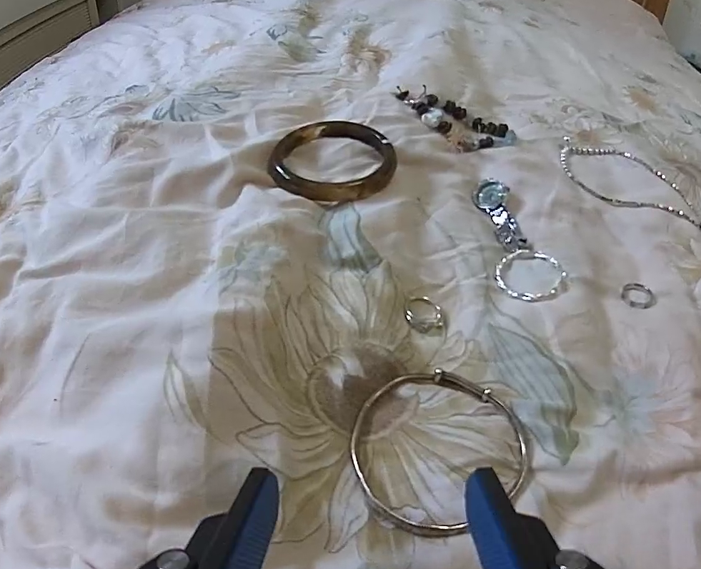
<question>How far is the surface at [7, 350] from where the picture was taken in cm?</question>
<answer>17.4 cm</answer>
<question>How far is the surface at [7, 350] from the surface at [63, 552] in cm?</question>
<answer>12.1 cm</answer>
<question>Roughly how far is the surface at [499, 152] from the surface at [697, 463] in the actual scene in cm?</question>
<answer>24.4 cm</answer>
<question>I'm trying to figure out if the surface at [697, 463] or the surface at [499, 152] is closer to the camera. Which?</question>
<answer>The surface at [697, 463]</answer>
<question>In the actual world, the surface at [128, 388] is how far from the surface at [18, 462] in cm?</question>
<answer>6.3 cm</answer>
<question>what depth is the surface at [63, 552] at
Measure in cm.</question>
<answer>10.3 cm</answer>
